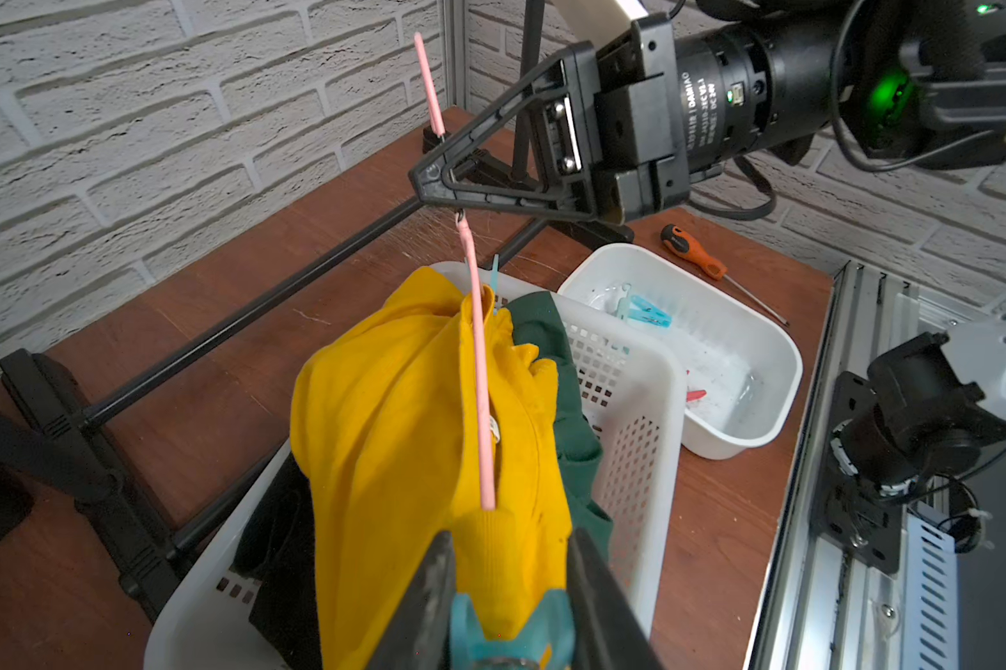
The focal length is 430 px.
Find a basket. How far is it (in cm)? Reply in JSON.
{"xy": [735, 348], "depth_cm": 51.2}
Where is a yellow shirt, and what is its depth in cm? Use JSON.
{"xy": [385, 402], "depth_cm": 30.6}
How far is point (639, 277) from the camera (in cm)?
54.8
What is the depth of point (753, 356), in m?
0.50
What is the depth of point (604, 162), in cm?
20.0
